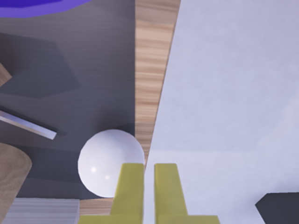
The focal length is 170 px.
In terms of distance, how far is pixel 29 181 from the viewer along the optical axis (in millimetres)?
194

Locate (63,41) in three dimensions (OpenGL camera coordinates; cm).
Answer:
(-5.4, 4.5, -10.8)

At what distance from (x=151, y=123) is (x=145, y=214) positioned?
6.204 feet

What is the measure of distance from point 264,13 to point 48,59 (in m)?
0.864

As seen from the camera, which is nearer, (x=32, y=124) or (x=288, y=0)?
(x=32, y=124)

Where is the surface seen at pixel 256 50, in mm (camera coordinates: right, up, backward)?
(493, 282, -784)

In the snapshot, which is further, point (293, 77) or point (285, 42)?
point (293, 77)

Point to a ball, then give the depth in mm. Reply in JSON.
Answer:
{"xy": [107, 160], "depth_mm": 118}

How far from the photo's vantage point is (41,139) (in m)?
0.157

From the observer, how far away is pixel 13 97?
129 millimetres

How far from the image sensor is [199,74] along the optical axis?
0.830 meters

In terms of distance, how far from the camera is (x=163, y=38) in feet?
0.373

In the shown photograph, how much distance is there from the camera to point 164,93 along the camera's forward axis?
2.881ft

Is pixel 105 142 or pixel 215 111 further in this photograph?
pixel 215 111

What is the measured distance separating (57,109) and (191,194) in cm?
168.9

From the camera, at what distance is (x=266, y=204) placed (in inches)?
67.16

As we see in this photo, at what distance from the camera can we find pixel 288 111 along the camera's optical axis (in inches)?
40.98

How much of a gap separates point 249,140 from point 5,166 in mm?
1323
